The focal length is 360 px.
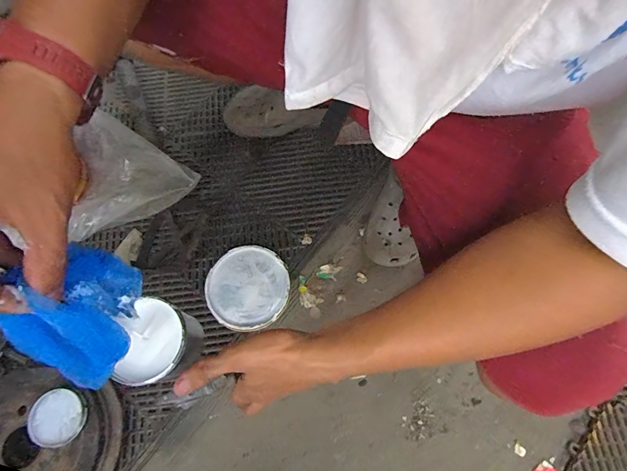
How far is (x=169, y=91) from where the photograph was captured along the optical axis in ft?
2.63

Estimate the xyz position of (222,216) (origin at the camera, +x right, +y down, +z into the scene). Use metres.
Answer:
(-0.179, -0.037, 0.711)

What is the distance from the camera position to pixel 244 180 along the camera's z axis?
736mm

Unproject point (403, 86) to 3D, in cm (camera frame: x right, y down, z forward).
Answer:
(6.0, -9.9, 23.9)

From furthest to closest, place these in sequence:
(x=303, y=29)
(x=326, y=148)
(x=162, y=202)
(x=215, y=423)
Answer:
(x=326, y=148), (x=162, y=202), (x=215, y=423), (x=303, y=29)

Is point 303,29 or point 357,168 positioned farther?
point 357,168

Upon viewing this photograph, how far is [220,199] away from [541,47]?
24.35 inches

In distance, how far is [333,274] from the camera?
680mm

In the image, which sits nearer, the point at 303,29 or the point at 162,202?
the point at 303,29

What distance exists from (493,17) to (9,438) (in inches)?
29.28

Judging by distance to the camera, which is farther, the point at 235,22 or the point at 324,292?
the point at 324,292

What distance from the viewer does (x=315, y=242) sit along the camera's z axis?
2.245 feet

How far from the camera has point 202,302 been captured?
652mm

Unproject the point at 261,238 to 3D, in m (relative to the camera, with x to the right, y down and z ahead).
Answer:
(-0.100, 0.007, 0.693)

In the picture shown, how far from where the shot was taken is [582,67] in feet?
0.64

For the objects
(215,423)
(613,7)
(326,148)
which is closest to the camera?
(613,7)

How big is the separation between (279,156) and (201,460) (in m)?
0.56

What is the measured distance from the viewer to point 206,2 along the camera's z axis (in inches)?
17.06

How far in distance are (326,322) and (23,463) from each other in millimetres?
490

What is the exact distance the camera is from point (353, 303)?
0.67 m

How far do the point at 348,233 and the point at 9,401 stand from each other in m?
0.61

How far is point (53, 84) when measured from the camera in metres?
0.22

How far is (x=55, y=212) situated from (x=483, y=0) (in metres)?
0.27
